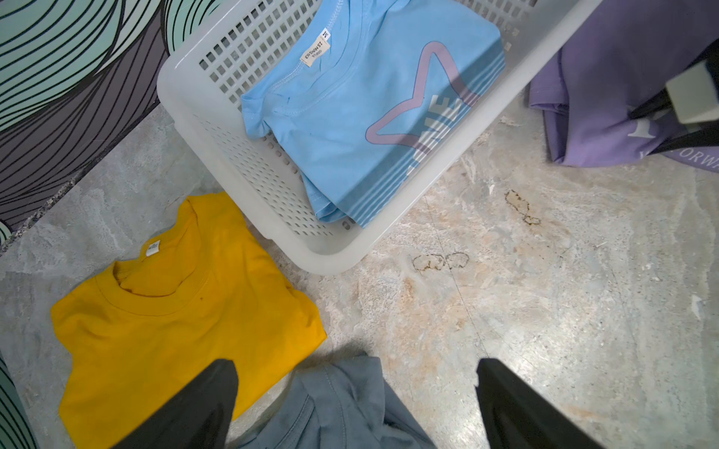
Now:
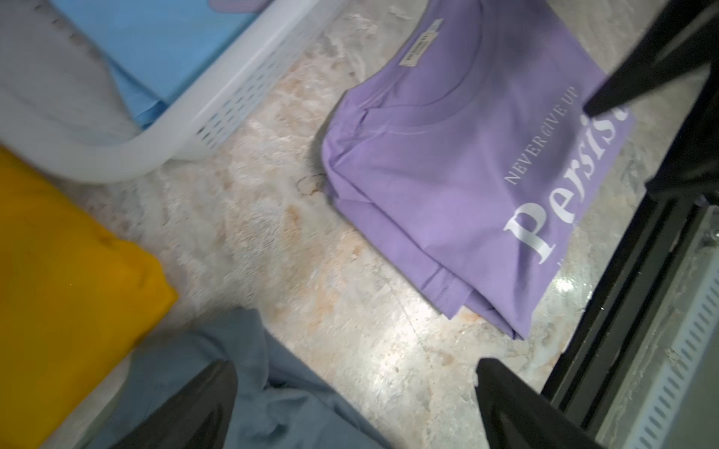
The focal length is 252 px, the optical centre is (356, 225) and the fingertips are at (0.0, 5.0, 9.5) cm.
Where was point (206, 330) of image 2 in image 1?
[343, 366]
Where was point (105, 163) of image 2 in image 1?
[326, 265]
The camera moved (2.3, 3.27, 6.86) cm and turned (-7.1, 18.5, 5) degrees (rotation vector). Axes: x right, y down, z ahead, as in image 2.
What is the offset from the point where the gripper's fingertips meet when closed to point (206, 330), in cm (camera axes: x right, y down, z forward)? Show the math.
In image 1: (343, 366)
Lens distortion: small
With the camera's turn undone = (343, 366) rotated by (7.1, -18.5, -5) degrees = (272, 339)
Disparity in x = 272 − 206 = 66 px
Pixels from centre = 272 − 356 = -84 px
Depth = (focal length × move right − pixels from centre × move ahead) / disparity = (252 × 2.3 − (-84) × 6.86) / 66 = (579.6 − (-576.24)) / 66 = 1155.84 / 66 = 17.5 cm
Right of the camera ≈ -10.4 cm
Down from the camera ≈ 6.9 cm
Offset = (right, down, depth) − fingertips = (-10.4, 6.9, 17.5) − (0.0, 5.0, 9.5) = (-10.4, 1.9, 8.0) cm
Between the fingers? no
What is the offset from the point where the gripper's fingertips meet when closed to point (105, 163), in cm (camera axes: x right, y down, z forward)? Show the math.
In image 1: (326, 265)
Lens distortion: small
With the camera's turn undone = (326, 265) rotated by (7.1, -18.5, -5) degrees = (241, 242)
Disparity in x = 241 − 105 = 136 px
Pixels from centre = 241 − 356 = -115 px
Depth = (focal length × move right − pixels from centre × move ahead) / disparity = (252 × 2.3 − (-115) × 6.86) / 136 = (579.6 − (-788.9)) / 136 = 1368.5 / 136 = 10.1 cm
Right of the camera = (x − centre x) × depth / focal length = (105 − 356) × 10.1 / 252 = -10.1 cm
Down from the camera = (y − centre y) × depth / focal length = (163 − 225) × 10.1 / 252 = -2.5 cm
Offset = (right, down, depth) − fingertips = (-10.1, -2.5, 10.1) − (0.0, 5.0, 9.5) = (-10.1, -7.5, 0.6) cm
Between the fingers? no
